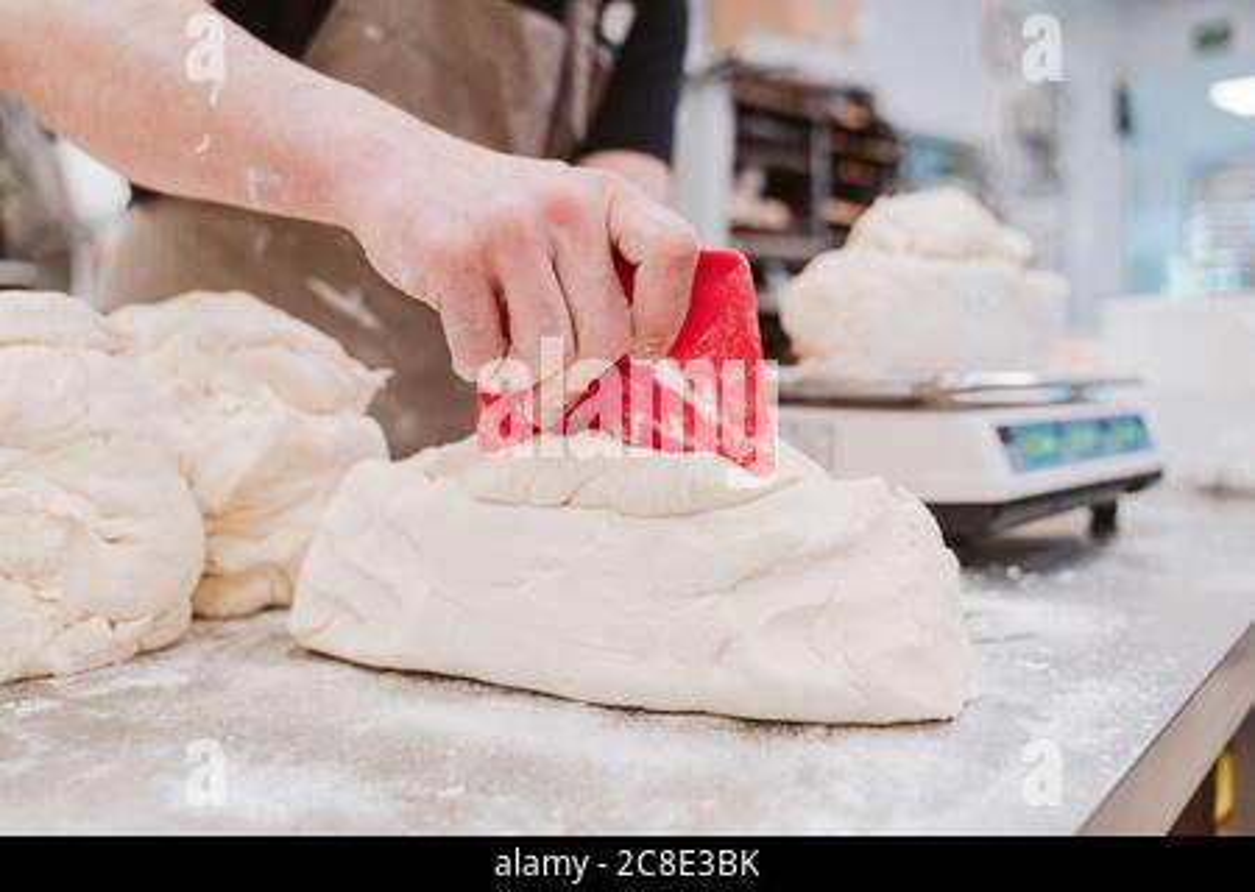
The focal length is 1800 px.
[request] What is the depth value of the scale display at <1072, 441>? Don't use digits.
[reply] One hundred twenty-three centimetres.
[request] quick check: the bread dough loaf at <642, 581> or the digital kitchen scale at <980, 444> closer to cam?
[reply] The bread dough loaf.
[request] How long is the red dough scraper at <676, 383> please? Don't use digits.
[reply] Fourteen centimetres.
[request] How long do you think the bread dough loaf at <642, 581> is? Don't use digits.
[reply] Thirty centimetres.
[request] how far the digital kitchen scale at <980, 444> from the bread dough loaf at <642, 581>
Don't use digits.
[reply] Thirty-seven centimetres.
